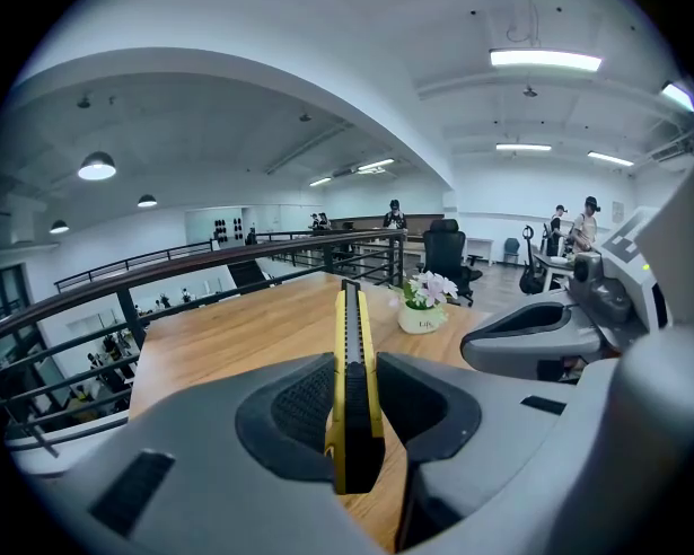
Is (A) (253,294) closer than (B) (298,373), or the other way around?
(B) (298,373)

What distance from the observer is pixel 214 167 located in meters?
3.73

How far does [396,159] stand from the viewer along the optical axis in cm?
433.6

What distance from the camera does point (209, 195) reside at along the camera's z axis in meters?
3.93

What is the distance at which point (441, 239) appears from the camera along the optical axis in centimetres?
186.8

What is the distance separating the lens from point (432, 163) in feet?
8.75

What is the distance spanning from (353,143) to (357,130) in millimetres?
671

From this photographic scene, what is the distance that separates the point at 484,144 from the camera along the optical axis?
295.0cm

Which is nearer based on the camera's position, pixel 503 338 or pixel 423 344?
pixel 503 338

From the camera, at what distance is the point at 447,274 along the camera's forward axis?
1906 mm

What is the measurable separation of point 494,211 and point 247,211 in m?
7.51

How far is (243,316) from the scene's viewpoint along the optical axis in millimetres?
597

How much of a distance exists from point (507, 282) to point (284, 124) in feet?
18.46

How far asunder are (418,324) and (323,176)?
6.57 m

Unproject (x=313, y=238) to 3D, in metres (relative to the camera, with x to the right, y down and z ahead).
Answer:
(-0.241, -0.277, 1.182)

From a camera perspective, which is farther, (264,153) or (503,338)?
(264,153)

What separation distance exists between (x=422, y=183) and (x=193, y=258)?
5.87 metres

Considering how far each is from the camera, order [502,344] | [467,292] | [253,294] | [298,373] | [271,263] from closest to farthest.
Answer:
[298,373]
[502,344]
[253,294]
[467,292]
[271,263]

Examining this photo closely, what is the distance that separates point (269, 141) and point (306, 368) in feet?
16.27

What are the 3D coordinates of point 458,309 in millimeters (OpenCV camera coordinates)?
(437, 128, 591)

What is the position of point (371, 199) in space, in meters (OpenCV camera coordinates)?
(0.833, -2.670, 5.433)

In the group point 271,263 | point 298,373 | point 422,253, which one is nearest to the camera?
point 298,373

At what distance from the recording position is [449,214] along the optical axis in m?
4.49
